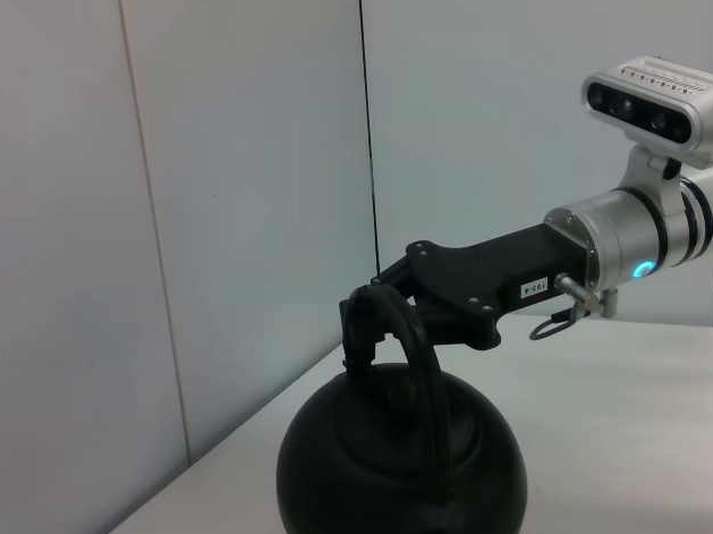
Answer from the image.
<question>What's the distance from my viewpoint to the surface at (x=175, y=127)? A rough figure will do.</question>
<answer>about 54 centimetres</answer>
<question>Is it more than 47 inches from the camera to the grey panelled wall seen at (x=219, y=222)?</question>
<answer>no</answer>
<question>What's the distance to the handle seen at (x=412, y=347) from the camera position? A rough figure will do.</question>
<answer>about 30 centimetres</answer>
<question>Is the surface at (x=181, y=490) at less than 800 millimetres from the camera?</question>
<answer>yes</answer>
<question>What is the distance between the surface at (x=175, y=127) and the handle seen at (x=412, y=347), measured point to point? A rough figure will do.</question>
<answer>about 32 centimetres</answer>
